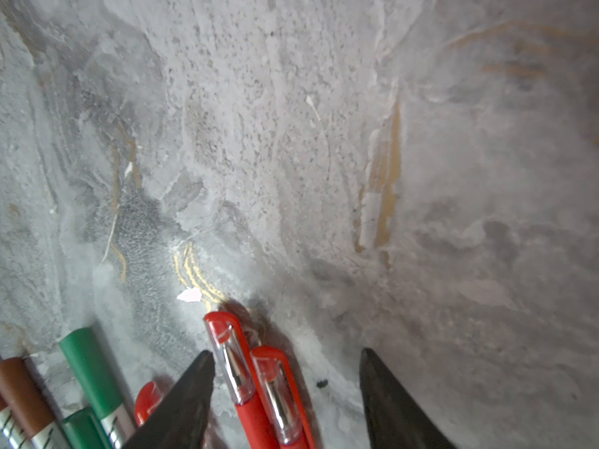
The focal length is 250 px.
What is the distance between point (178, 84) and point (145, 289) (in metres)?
0.09

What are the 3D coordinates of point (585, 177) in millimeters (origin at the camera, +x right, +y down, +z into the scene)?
(87, -13, 80)

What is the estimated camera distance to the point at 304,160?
0.10 m

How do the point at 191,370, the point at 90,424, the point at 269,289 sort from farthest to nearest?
the point at 90,424 > the point at 269,289 > the point at 191,370

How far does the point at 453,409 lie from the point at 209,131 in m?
0.14

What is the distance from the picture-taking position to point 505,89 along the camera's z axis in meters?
0.08

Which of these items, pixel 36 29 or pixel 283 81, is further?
pixel 36 29

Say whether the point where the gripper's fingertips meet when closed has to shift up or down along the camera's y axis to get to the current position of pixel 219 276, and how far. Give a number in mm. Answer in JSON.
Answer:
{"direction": "up", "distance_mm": 28}

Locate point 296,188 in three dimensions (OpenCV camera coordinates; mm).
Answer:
(-2, -13, 98)

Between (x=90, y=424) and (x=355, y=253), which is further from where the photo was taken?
(x=90, y=424)

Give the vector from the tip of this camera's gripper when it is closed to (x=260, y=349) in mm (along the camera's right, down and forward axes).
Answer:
(-13, -1, 9)

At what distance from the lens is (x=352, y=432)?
0.10 m

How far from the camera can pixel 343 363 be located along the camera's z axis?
10.1 centimetres

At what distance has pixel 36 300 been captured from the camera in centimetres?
13.4

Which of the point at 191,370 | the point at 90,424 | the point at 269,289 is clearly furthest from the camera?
the point at 90,424

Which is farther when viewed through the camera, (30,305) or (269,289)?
(30,305)

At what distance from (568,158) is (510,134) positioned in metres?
0.02

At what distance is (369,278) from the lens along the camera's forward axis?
96 millimetres

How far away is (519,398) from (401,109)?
101mm

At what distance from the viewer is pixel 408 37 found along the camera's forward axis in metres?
0.09

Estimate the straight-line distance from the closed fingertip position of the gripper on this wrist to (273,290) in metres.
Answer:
0.03

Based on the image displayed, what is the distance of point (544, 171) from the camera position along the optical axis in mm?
82

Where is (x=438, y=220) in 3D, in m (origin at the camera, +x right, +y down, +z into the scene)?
(0.048, -0.001, 0.089)

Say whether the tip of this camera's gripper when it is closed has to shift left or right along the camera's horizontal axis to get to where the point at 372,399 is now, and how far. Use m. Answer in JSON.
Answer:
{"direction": "right", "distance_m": 0.028}

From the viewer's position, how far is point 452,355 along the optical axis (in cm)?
9.3

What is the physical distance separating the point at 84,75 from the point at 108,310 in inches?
4.25

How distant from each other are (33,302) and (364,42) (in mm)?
205
